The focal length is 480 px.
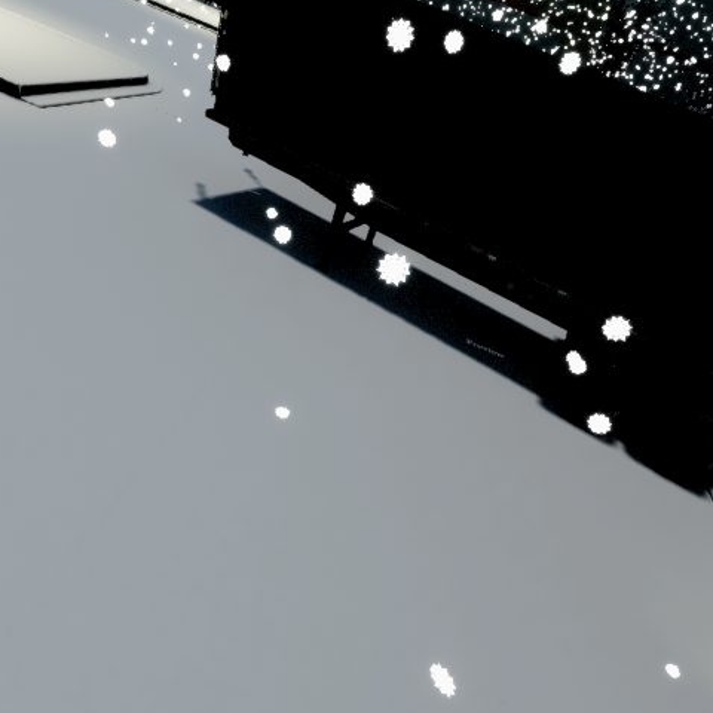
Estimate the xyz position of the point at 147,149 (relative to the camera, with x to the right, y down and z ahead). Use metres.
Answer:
(-4.17, -4.08, 9.55)

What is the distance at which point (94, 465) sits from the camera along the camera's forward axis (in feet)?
12.0

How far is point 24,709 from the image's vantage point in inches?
92.3

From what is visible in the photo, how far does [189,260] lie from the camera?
6.68 m

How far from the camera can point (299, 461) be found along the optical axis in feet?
14.5

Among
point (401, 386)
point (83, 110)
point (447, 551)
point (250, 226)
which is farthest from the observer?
point (83, 110)

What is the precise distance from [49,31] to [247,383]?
14.4 meters

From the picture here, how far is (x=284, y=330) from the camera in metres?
6.10

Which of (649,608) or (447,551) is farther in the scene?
(649,608)

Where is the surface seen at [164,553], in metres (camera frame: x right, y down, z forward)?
(-1.39, 1.43, 3.28)

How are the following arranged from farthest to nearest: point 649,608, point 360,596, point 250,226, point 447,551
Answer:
point 250,226 → point 649,608 → point 447,551 → point 360,596

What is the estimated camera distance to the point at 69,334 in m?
4.68

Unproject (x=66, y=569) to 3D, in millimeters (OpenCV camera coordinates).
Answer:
(-1923, 1415, 2964)

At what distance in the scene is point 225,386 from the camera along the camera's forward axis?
4.88m

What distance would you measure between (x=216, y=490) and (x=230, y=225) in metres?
5.46

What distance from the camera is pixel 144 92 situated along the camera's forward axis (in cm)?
1248

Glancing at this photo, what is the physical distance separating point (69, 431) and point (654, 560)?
5851mm

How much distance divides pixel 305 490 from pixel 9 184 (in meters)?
6.24

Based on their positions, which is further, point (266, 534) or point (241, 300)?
point (241, 300)

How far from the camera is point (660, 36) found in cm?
4523

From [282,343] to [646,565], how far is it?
4.64 meters

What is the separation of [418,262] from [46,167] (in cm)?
655

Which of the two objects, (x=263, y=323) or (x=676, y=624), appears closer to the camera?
(x=676, y=624)
